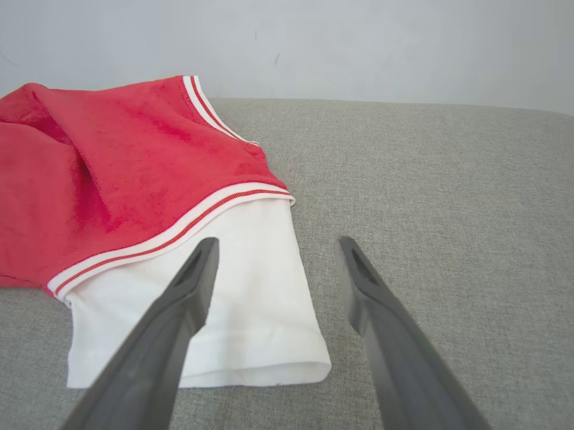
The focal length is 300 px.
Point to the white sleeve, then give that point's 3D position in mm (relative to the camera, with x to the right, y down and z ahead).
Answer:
(238, 298), at (-25, 43, 151)

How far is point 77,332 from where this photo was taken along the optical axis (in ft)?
0.47

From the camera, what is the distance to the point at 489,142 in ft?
0.89

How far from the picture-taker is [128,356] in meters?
0.06

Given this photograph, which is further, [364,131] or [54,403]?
[364,131]

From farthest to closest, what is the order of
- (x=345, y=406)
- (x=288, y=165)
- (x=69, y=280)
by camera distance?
(x=288, y=165) > (x=69, y=280) > (x=345, y=406)

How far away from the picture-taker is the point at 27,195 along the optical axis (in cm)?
20.1

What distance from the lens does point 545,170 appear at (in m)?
0.24

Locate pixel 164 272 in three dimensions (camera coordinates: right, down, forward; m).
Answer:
(-0.070, 0.032, 0.165)

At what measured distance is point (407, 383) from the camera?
0.199ft

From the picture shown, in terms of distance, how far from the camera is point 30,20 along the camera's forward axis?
0.50 metres

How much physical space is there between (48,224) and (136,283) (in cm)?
8.2

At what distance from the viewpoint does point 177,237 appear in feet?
0.58

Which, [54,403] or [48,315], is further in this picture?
[48,315]

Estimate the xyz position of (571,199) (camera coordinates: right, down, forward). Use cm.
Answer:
(21.5, -1.1, 21.6)

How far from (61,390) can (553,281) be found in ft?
0.89

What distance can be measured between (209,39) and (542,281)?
0.54 metres

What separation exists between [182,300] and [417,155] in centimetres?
23.6
